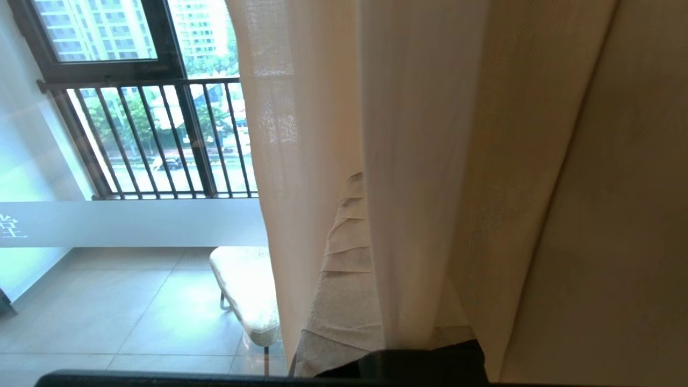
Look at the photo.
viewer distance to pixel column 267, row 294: 128.3 centimetres.
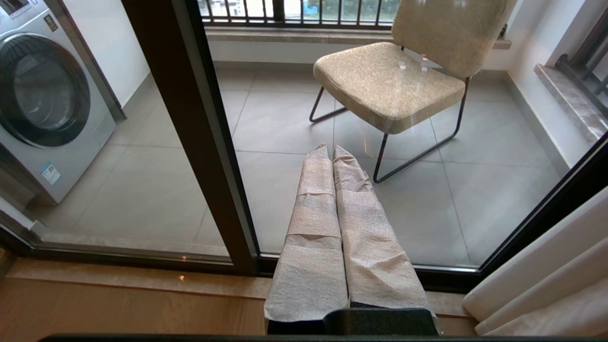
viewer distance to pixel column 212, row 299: 120.6 centimetres.
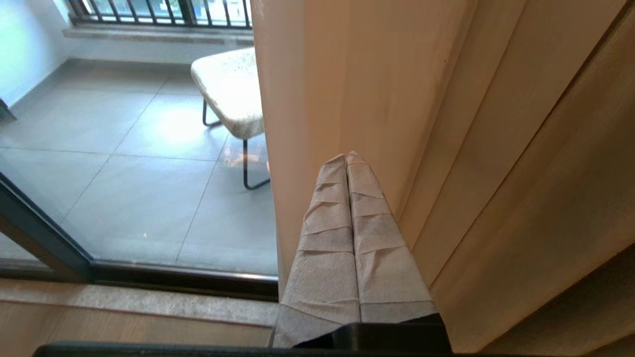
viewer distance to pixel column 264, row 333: 112.8 centimetres.
